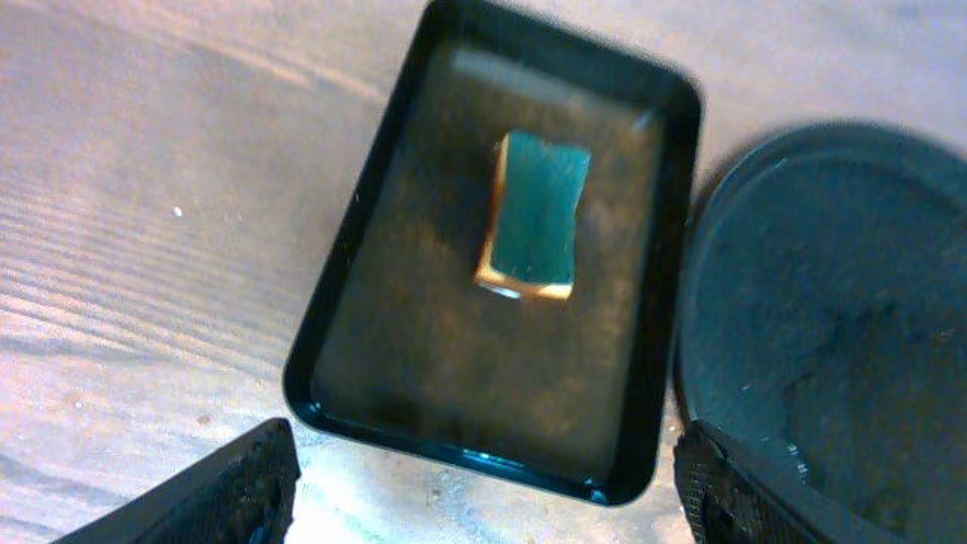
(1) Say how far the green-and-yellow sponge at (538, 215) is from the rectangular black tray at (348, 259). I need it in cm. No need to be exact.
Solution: 11
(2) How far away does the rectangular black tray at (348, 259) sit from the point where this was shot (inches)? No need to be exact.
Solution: 11
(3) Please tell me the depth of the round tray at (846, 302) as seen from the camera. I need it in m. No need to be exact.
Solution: 0.34
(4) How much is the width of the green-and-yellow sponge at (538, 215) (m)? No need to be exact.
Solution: 0.05
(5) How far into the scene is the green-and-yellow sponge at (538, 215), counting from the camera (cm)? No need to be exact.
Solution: 28
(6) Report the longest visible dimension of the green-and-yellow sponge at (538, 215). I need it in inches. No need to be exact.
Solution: 4
